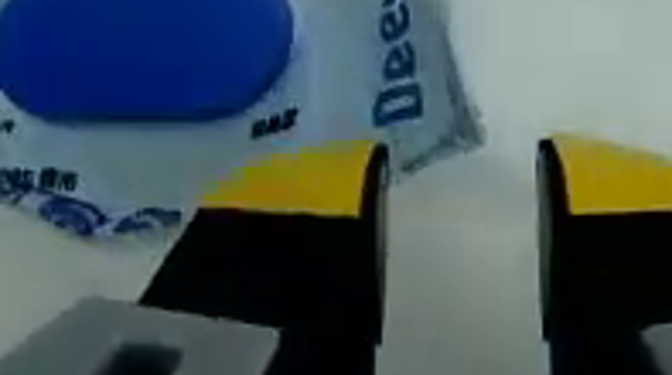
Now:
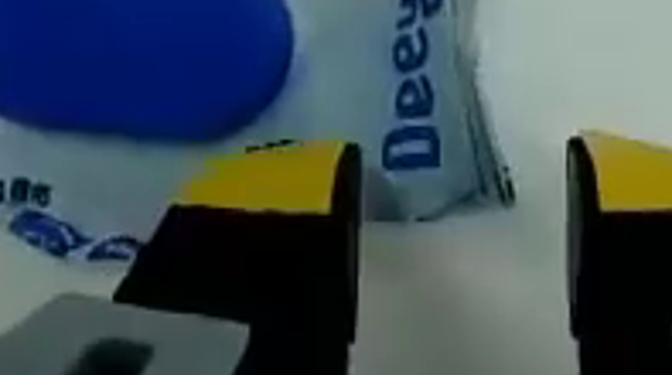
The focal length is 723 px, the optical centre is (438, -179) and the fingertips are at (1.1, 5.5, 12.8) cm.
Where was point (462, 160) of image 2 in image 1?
[441, 109]
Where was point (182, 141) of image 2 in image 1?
[193, 121]
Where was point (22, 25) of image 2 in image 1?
[45, 31]
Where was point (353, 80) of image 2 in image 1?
[346, 53]
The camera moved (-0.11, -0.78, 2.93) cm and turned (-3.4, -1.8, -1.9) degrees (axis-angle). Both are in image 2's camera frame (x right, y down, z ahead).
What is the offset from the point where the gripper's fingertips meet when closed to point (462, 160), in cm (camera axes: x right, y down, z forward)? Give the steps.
Match in image 1: (441, 109)
Lens distortion: too large to triangulate
Estimated depth ≈ 11.7 cm
Right of the camera ≈ 0.4 cm
Down from the camera ≈ 6.0 cm
Offset = (right, down, depth) - fingertips = (0.4, 6.0, 11.7) - (1.1, 5.5, 12.8) = (-0.7, 0.5, -1.1) cm
Between the fingers? yes
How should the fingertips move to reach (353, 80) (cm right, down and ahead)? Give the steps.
Match in image 1: (346, 53)
Lens distortion: significant, but it mostly cancels in the depth
Without the rotation = (346, 53) rotated by (3.4, 1.8, 1.9) degrees = (364, 3)
Shift in y = 3 - 80 = -77 px
Pixels from centre = 3 - (-179) = 182 px
Depth = (focal length * move down - pixels from centre * move ahead) / shift = (723 * (-0.78) - 182 * 2.93) / (-77) = (-563.94 - 533.26) / (-77) = -1097.2 / (-77) = 14.2 cm
Right of the camera ≈ -1.8 cm
Down from the camera ≈ 5.4 cm
Offset = (right, down, depth) - fingertips = (-1.8, 5.4, 14.2) - (1.1, 5.5, 12.8) = (-2.9, -0.1, 1.4) cm
Between the fingers? no
